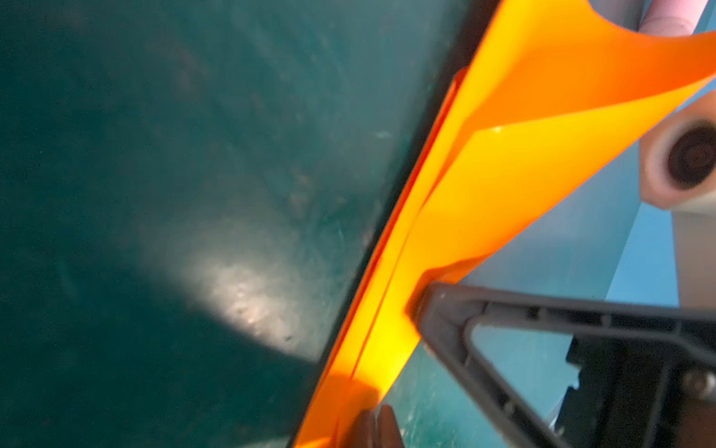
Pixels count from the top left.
### Give me the direct distance from pixel (376, 433) to pixel (456, 81). Report lengths in millimetres. A rough figure will do.
89

### Tell which is farther away: pixel (688, 246) or pixel (376, 433).
pixel (688, 246)

### Range to pixel (287, 292)? Report lengths in millimetres. A rough figure will do.
64

### Checking: how far is pixel (376, 173) from my camera right now? Report lengths in millimetres. A rough figure will do.
72

